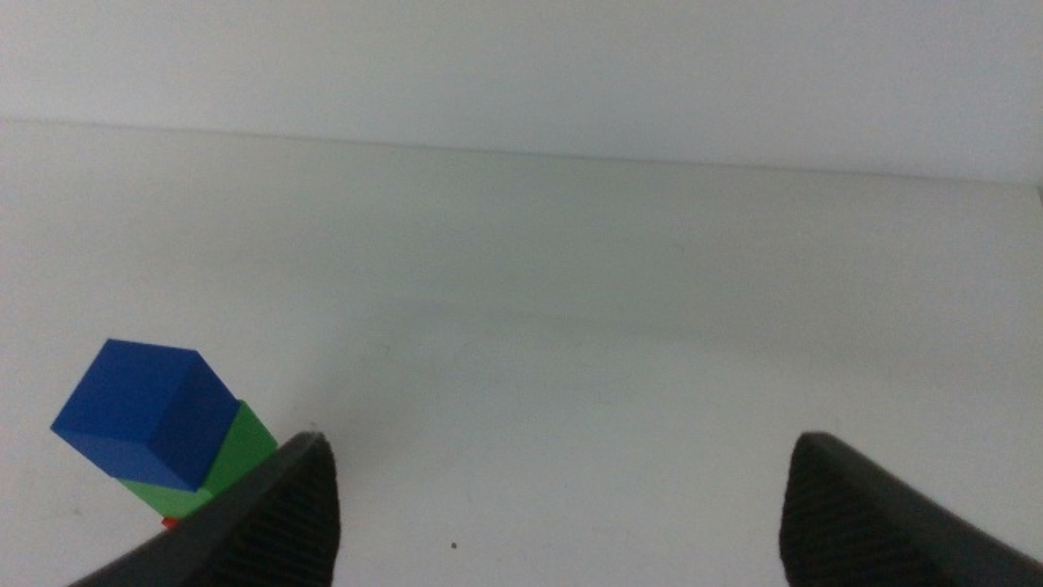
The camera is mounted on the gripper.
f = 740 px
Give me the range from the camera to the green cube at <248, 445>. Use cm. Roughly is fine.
40cm
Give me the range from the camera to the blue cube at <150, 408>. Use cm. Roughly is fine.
33cm
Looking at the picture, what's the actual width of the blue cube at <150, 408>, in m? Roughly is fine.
0.07m
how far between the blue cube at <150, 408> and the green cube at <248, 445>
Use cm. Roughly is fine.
7cm
